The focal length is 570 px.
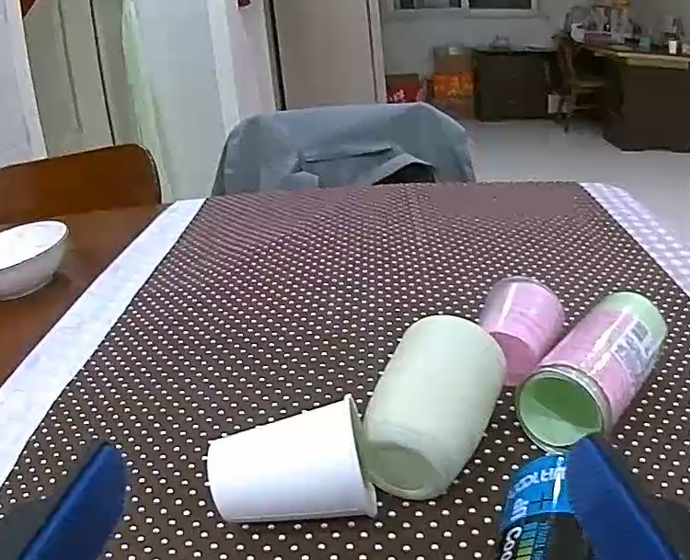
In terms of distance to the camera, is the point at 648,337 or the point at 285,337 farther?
the point at 285,337

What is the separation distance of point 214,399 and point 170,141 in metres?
2.24

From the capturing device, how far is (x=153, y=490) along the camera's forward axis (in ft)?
1.14

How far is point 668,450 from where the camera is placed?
13.04 inches

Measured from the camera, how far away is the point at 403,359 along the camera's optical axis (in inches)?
13.72

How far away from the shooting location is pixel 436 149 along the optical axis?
3.559ft

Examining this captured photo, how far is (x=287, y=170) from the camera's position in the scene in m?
1.10

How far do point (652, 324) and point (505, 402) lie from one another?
0.413 feet

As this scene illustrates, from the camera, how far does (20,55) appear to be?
4.567 ft

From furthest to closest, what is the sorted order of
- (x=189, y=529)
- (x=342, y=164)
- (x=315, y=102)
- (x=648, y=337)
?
1. (x=315, y=102)
2. (x=342, y=164)
3. (x=648, y=337)
4. (x=189, y=529)

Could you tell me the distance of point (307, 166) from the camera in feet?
3.61

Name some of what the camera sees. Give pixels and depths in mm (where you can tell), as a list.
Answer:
- pink cup [519, 315]: 406 mm
- pink-labelled green cup [592, 371]: 324 mm
- white paper cup [289, 476]: 290 mm
- blue band [536, 489]
- dotted brown tablecloth [266, 297]: 581 mm
- white bowl [13, 260]

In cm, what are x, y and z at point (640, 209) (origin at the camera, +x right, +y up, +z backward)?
(42.4, 10.2, -73.0)

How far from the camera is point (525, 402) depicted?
13.96 inches

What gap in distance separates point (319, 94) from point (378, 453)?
3.87 metres

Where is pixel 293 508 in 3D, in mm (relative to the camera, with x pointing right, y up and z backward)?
(-28, -125, -293)

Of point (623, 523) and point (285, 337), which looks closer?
point (623, 523)

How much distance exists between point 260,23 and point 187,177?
1356 mm
